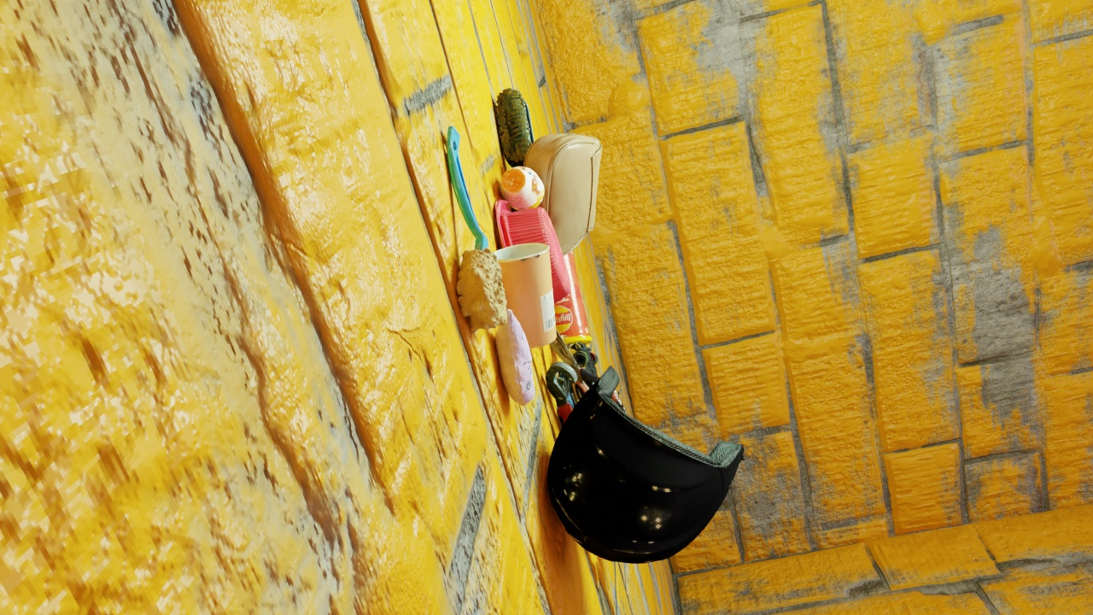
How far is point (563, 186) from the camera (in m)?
1.256
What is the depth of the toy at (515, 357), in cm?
91.6
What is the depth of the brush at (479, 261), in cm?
84.4
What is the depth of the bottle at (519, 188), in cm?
118.0
